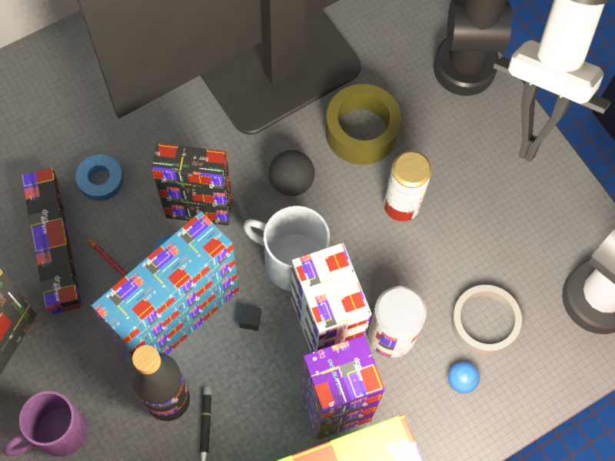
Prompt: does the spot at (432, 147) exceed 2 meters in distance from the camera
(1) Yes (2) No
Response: (2) No

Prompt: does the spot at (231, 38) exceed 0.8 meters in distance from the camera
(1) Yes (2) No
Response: (1) Yes

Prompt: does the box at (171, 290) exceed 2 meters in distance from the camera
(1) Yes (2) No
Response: (2) No

